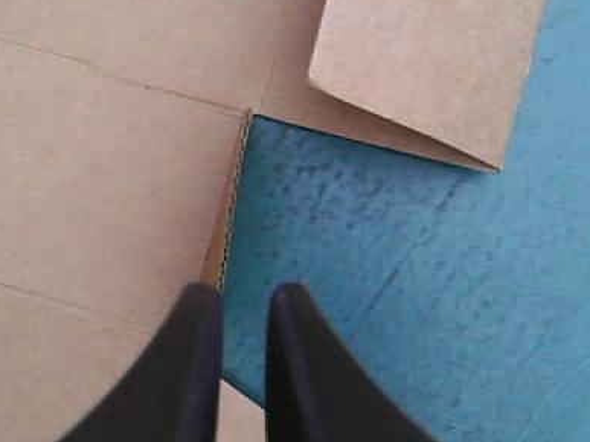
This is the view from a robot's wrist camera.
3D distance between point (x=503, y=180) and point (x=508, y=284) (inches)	1.6
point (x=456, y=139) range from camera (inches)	11.0
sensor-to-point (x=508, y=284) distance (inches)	12.4
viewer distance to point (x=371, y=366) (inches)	12.4
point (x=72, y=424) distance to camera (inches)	12.3
